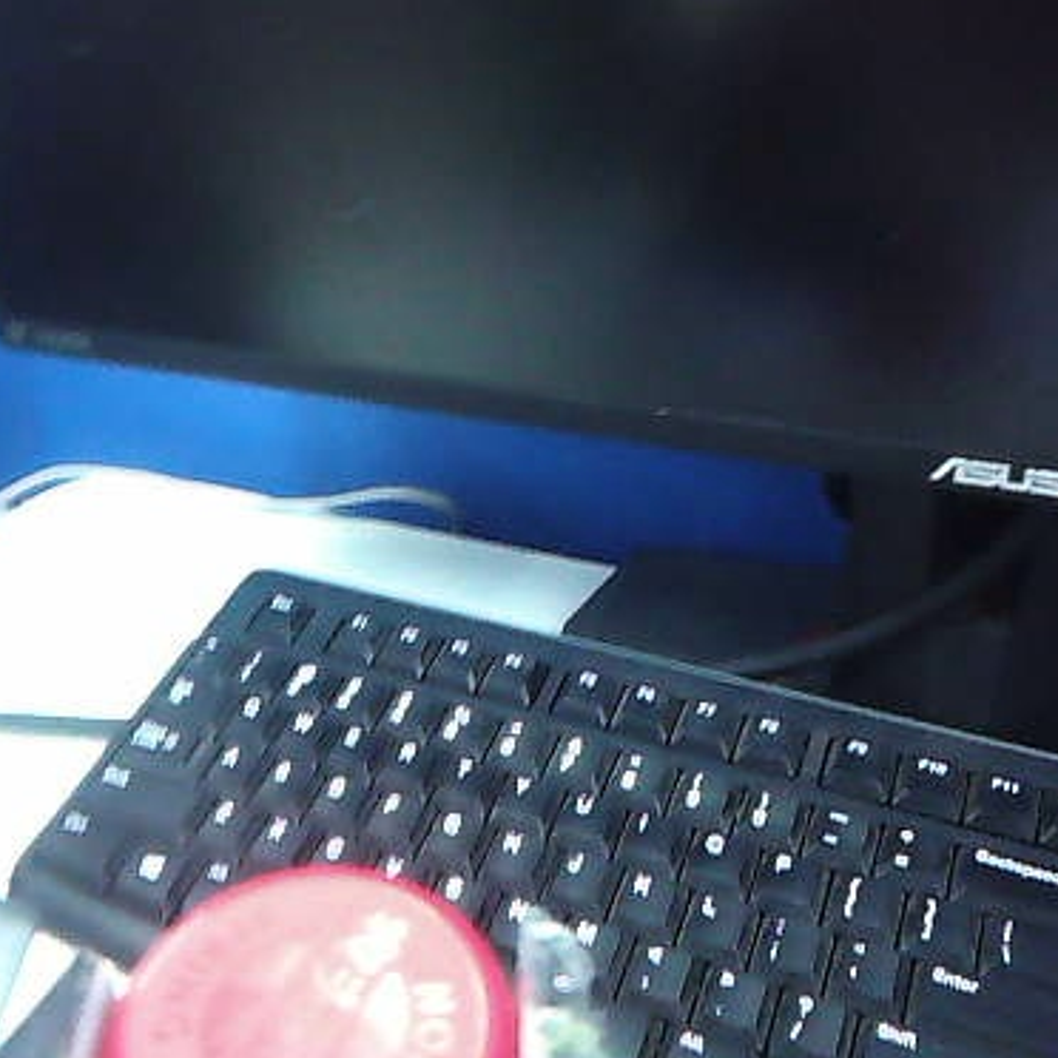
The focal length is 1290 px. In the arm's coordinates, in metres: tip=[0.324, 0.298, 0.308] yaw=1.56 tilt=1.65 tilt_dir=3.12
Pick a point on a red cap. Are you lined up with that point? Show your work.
Red cap: at (322, 1011)
Spot straight below the gripper: (317, 971)
Offset right in the picture ~ 0.001 m
Offset up in the picture ~ -0.007 m
Picture right, in the arm's axes = (cos(yaw), sin(yaw)) = (cos(1.56), sin(1.56)) = (0.011, 1.000)
Picture up, in the arm's axes = (-sin(yaw), cos(yaw)) = (-1.000, 0.011)
Move = offset right * picture right + offset up * picture up = 0.001 * (0.011, 1.000) + (-0.007) * (-1.000, 0.011) = (0.007, 0.001) m
Goal = tip + move = (0.324, 0.298) + (0.007, 0.001) = (0.331, 0.299) m
Length of the move = sqrt(0.007**2 + 0.001**2) = 0.007 m
Lined up (within 0.02 m)? 0.007 < 0.02, so yes
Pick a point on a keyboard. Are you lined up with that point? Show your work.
Keyboard: at (880, 934)
Spot straight below the gripper: (317, 971)
Offset right in the picture ~ 0.099 m
Offset up in the picture ~ 0.169 m
Picture right, in the arm's axes = (cos(yaw), sin(yaw)) = (cos(1.56), sin(1.56)) = (0.011, 1.000)
Picture up, in the arm's axes = (-sin(yaw), cos(yaw)) = (-1.000, 0.011)
Move = offset right * picture right + offset up * picture up = 0.099 * (0.011, 1.000) + 0.169 * (-1.000, 0.011) = (-0.168, 0.101) m
Goal = tip + move = (0.324, 0.298) + (-0.168, 0.101) = (0.156, 0.399) m
Length of the move = sqrt((-0.168)**2 + 0.101**2) = 0.196 m
Lined up (within 0.02 m)? 0.196 >= 0.02, so no
